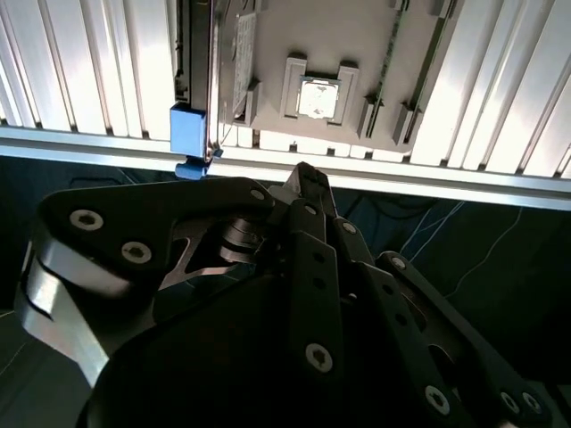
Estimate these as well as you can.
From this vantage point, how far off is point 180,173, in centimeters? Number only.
21.1
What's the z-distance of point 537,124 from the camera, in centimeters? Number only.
34.0
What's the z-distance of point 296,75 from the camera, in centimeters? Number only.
31.9
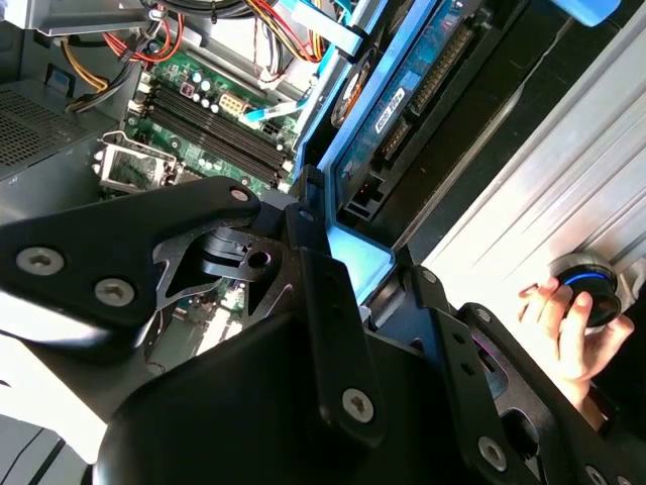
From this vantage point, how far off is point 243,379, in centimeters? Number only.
6.6
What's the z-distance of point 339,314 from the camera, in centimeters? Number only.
8.2
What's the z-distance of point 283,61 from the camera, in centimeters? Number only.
34.0
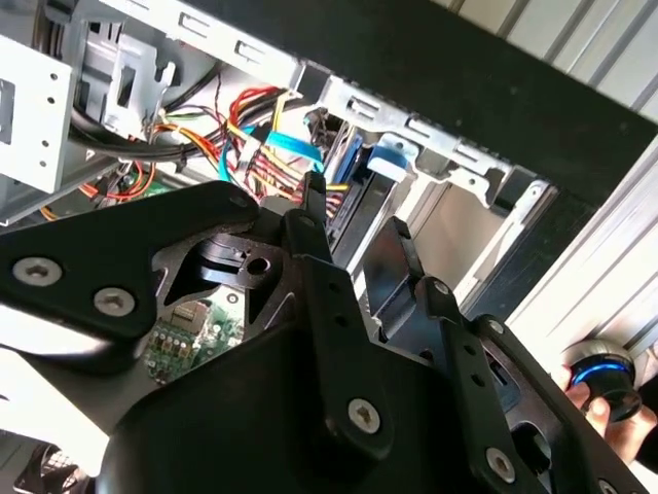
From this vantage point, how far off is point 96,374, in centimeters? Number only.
6.5
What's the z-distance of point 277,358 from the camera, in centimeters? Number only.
7.5
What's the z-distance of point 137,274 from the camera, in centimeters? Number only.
7.2
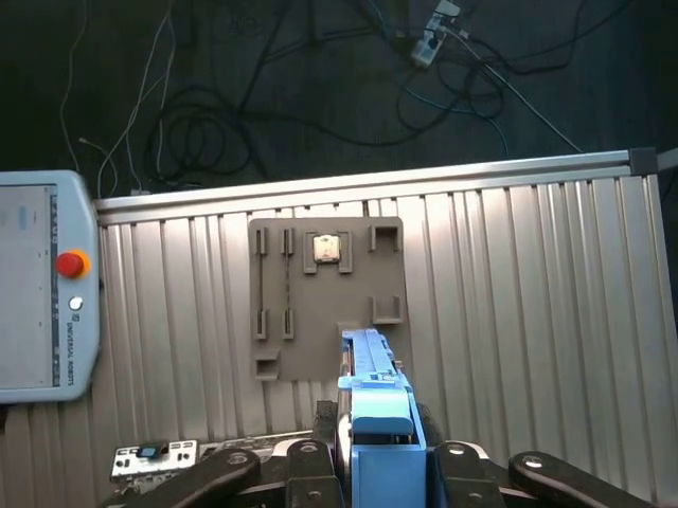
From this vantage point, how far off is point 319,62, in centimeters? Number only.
141.9
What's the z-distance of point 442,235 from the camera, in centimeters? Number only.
57.9
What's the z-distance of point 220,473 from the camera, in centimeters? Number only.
9.7
